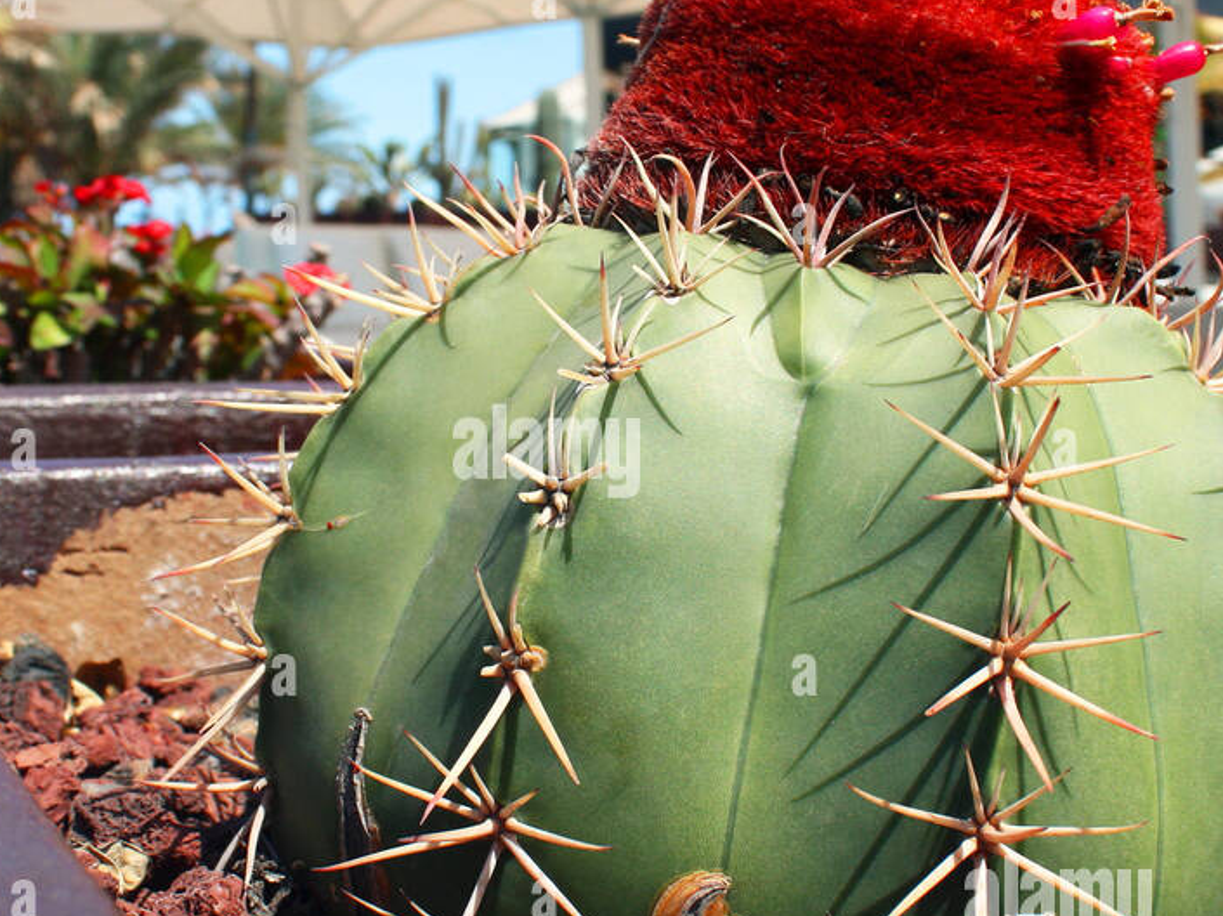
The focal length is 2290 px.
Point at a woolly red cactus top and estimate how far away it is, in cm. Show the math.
Position in the image: (901, 78)
Edge pixels: (639, 39), (1154, 124)
Apparent span = √((1154 - 639)² + (124 - 39)²) = 522 px
True span ≈ 12.0 cm
Distance from the camera = focal length × true span / apparent span = 2290 × 12.0 / 522 = 52.6 cm
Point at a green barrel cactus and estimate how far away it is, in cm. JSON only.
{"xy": [823, 642], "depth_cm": 47.2}
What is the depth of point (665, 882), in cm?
47.6
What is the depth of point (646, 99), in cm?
55.9
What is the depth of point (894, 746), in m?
0.467
